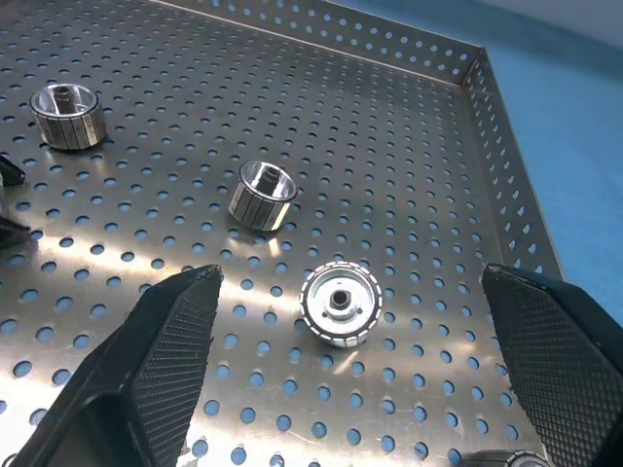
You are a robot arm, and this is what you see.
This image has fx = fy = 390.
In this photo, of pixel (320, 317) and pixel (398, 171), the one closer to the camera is pixel (320, 317).
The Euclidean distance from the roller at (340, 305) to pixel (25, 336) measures 144 mm.
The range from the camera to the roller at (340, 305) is 197 mm.
